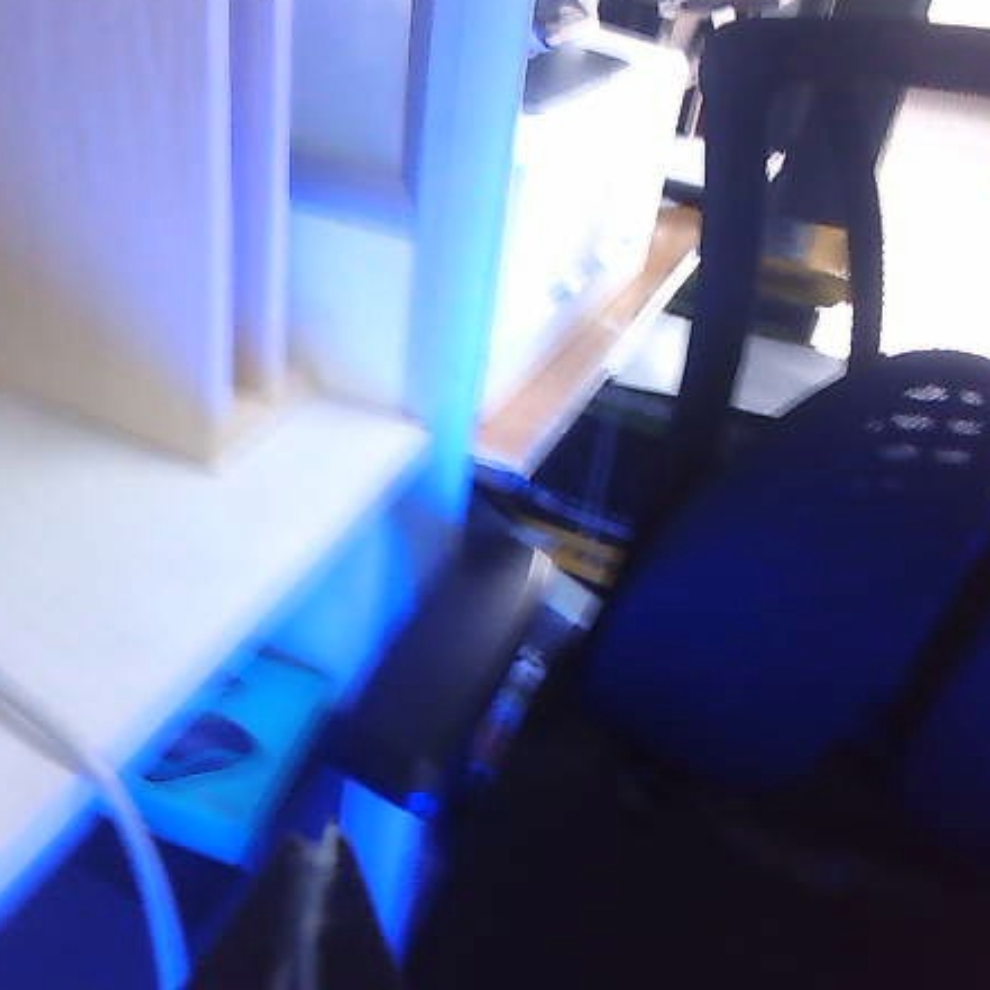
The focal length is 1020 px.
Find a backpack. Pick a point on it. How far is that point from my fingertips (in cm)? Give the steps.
Where the fingertips would meet: at (321, 862), depth ~ 9.5 cm
Backpack: at (807, 562), depth ~ 72.1 cm
Forward = object depth - fingertip depth = 72.1 - 9.5 = 62.6 cm
Right of the fingertips ~ 28.2 cm
Down from the fingertips ~ 3.9 cm
Total distance = sqrt(forward**2 + right**2 + down**2) = sqrt(62.6**2 + 28.2**2 + 3.9**2) = 68.8 cm
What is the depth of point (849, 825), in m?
0.80
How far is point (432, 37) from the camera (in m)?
0.58
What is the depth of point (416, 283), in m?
0.65
